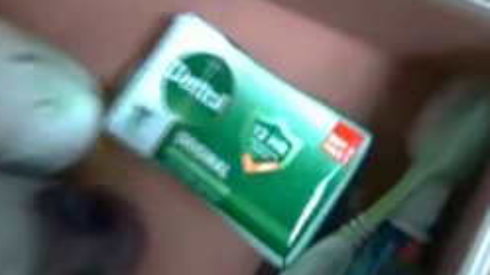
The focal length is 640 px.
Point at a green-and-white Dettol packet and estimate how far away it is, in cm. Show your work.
Pixel: (207, 114)
Edges: (142, 67), (331, 205)
Size in the image = sqrt((331 - 142)^2 + (205 - 67)^2) = 234 px
Real size ≈ 8.7 cm
Depth = focal length * real size / size in the image = 640 * 8.7 / 234 = 23.8 cm
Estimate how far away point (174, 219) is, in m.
0.258
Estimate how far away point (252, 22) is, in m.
0.268
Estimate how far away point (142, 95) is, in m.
0.245
